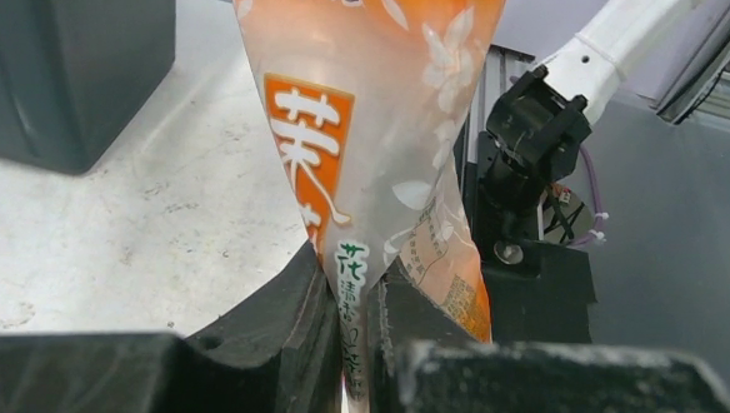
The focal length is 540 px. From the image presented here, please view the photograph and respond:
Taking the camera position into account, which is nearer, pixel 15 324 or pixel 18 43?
pixel 18 43

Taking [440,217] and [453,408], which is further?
[440,217]

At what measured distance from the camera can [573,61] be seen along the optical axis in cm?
46.7

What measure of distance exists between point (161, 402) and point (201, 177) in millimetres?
525

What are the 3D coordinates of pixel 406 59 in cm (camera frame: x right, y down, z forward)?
(0.7, -2.3, 8.4)

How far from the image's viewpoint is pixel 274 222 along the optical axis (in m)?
0.518

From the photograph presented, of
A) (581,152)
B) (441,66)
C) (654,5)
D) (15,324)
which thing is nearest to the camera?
(441,66)

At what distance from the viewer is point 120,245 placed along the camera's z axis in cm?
47.2

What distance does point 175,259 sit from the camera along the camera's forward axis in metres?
0.472

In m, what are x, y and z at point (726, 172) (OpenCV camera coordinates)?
(0.490, -0.047, 0.716)

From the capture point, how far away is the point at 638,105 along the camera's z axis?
78.3 centimetres

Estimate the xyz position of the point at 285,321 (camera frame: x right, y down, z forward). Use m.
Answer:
(-0.012, 0.018, 0.086)

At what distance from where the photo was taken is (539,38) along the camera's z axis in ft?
2.535

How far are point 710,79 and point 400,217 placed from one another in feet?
2.590

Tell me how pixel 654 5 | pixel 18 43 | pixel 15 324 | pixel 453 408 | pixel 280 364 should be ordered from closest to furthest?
pixel 453 408
pixel 280 364
pixel 18 43
pixel 15 324
pixel 654 5

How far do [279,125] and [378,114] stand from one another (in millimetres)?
21

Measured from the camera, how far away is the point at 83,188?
0.503m

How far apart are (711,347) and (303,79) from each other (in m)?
0.571

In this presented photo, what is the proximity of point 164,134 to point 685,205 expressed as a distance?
61.3cm

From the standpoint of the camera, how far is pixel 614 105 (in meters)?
0.771

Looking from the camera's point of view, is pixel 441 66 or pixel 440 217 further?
pixel 440 217

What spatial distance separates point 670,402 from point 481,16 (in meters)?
0.066

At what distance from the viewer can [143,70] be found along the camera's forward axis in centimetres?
55.0
